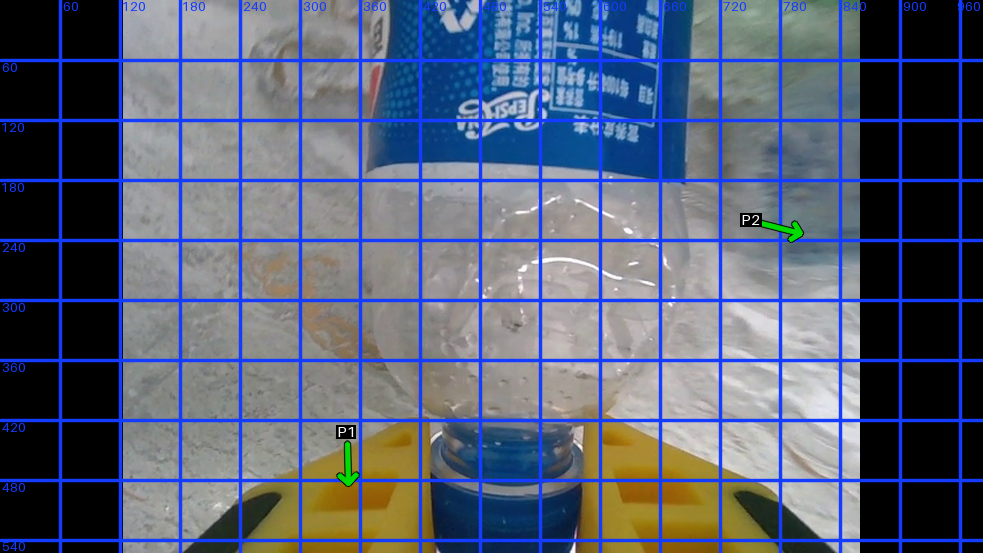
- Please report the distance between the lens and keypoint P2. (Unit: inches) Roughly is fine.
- From the lens, keypoint P2 is about 6 inches away.
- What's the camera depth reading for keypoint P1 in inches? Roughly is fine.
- The camera sees keypoint P1 at a depth of 3 inches.
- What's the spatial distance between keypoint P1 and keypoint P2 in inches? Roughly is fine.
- The segment joining keypoint P1 and keypoint P2 has a length of 7 inches.
